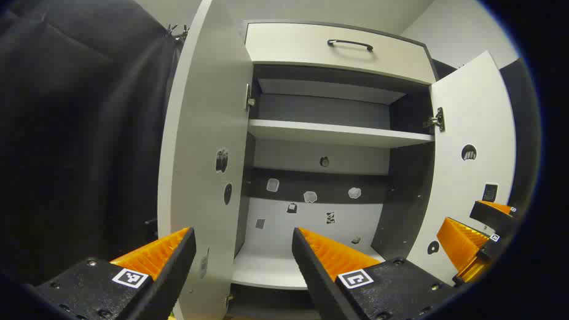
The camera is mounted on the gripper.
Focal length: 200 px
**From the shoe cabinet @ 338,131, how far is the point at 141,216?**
30.1 inches

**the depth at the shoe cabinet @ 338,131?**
14.9 inches

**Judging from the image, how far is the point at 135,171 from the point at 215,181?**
21.2 inches

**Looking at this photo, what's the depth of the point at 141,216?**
23.5 inches

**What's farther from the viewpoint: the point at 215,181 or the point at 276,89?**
The point at 276,89

